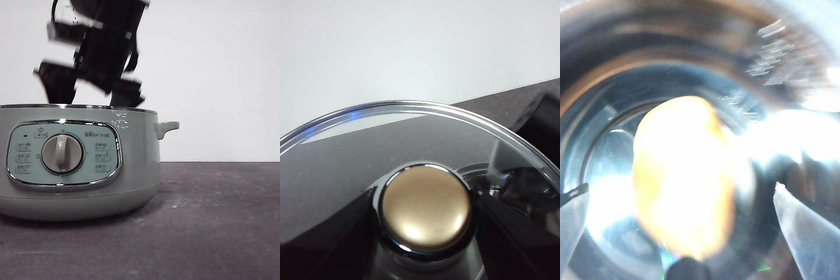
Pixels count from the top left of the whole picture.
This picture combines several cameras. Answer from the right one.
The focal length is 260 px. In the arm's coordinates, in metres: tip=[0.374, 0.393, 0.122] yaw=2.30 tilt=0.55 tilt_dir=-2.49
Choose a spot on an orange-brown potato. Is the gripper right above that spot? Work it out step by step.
Orange-brown potato: pixel (682, 175)
Spot straight below the gripper: (683, 190)
Gap right in the image ≈ 0.000 m
Gap up in the image ≈ 0.007 m
Image right, in the arm's axes = (cos(yaw), sin(yaw)) = (cos(2.30), sin(2.30)) = (-0.666, 0.746)
Image up, in the arm's axes = (-sin(yaw), cos(yaw)) = (-0.746, -0.666)
Move = gap right × image right + gap up × image up = 0.000 × (-0.666, 0.746) + 0.007 × (-0.746, -0.666) = (-0.005, -0.005) m
Target = tip + move = (0.374, 0.393) + (-0.005, -0.005) = (0.369, 0.388) m
Length of the move = √((-0.005)² + (-0.005)²) = 0.007 m
Lined up (within 0.02 m)? 0.007 < 0.02, so yes
